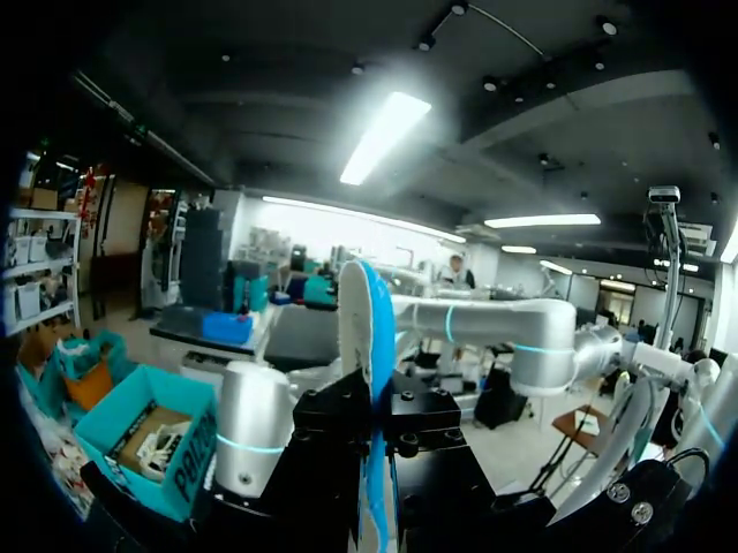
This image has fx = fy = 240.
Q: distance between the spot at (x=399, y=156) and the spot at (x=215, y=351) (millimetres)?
About 3208 mm

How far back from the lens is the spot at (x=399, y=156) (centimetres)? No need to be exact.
About 311 cm

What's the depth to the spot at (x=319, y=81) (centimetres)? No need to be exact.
About 176 cm

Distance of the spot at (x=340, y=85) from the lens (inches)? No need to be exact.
About 72 in

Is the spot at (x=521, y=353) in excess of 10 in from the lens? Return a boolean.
True

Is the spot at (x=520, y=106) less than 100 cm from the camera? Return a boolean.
False

